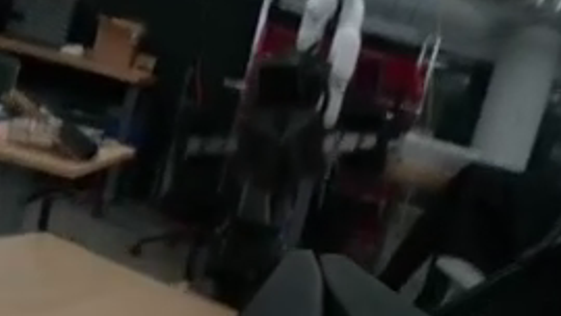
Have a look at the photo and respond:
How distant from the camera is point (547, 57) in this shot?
452.2 centimetres

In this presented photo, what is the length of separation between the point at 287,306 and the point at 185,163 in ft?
1.777

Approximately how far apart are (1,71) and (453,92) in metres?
2.943

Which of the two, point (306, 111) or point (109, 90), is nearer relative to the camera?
point (306, 111)

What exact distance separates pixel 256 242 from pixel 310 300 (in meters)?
0.537

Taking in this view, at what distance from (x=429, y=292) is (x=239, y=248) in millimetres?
1831

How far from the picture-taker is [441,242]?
2348mm

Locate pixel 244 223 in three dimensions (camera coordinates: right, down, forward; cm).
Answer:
(-3.3, 5.9, 60.2)

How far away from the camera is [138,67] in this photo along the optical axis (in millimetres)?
4557

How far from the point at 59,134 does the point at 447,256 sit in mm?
1339

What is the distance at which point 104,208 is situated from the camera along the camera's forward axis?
15.003 ft

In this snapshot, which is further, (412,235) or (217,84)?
(217,84)

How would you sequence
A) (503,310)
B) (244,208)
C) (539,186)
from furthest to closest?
1. (539,186)
2. (503,310)
3. (244,208)

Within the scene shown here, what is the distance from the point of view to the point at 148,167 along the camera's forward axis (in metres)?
4.590

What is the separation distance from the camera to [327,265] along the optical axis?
0.099 meters

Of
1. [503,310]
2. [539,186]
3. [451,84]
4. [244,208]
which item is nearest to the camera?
[244,208]

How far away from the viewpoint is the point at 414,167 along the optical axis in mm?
2515

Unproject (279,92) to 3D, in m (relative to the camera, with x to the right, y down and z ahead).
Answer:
(-0.001, -0.060, 0.627)

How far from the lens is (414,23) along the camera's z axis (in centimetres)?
453.9

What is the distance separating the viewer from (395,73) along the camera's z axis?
3863 millimetres

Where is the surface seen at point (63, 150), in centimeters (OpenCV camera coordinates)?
(-68.1, -2.2, 208.8)

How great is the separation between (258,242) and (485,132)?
163.46 inches
